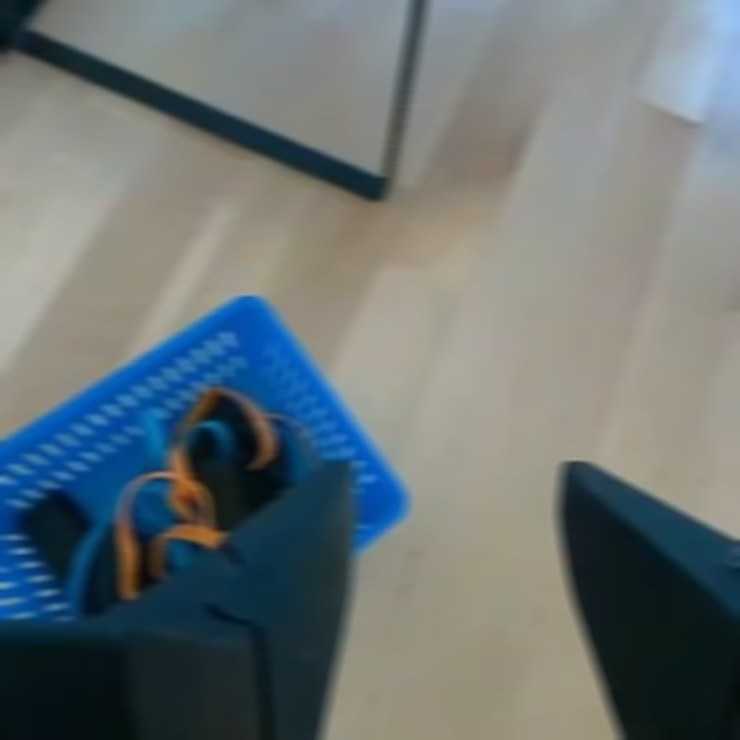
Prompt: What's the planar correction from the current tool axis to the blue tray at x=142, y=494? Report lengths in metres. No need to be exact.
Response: 0.12 metres to the left / 0.09 metres down.

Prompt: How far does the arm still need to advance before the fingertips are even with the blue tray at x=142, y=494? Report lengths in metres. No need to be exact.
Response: 0.15 metres.

